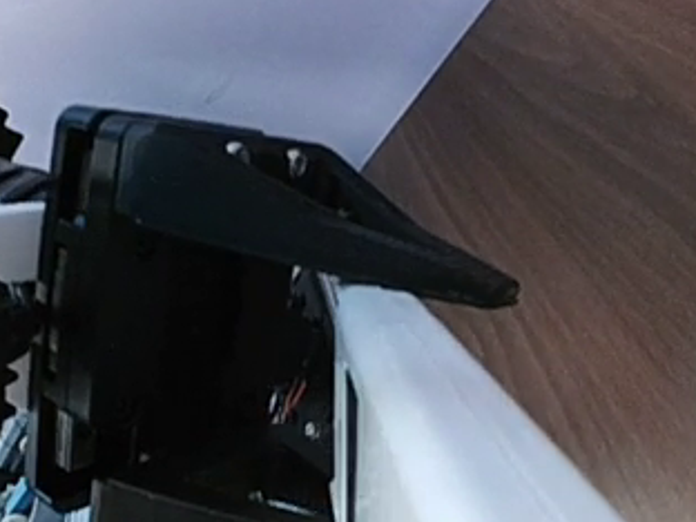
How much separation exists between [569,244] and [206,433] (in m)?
0.298

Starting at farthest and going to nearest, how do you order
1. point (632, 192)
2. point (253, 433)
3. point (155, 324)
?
point (632, 192)
point (253, 433)
point (155, 324)

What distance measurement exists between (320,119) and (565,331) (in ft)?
1.311

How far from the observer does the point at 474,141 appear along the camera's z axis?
0.570 m

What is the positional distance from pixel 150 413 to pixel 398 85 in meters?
0.588

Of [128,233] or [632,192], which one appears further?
[632,192]

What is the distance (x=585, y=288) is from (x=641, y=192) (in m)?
0.062

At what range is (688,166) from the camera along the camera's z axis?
37.7cm

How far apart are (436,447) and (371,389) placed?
0.91 inches

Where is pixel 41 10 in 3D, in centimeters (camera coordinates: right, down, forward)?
(-27.7, -22.9, 62.4)

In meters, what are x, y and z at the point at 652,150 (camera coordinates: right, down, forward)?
(0.174, -0.062, 0.405)

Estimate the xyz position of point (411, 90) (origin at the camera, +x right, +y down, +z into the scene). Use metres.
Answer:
(0.063, -0.166, 0.728)

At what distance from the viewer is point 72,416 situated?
0.164 metres

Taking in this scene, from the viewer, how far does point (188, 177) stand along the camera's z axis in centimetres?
14.3

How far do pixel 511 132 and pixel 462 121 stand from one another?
71 millimetres

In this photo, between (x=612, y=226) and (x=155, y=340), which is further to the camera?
(x=612, y=226)

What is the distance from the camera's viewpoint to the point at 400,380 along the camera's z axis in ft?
0.272

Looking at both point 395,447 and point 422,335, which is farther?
point 422,335

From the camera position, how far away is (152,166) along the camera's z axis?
143 millimetres

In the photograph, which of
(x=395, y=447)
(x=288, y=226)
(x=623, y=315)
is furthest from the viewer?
(x=623, y=315)

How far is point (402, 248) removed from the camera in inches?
5.42

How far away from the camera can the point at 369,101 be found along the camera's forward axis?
0.723m

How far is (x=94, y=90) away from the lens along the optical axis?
0.673 m
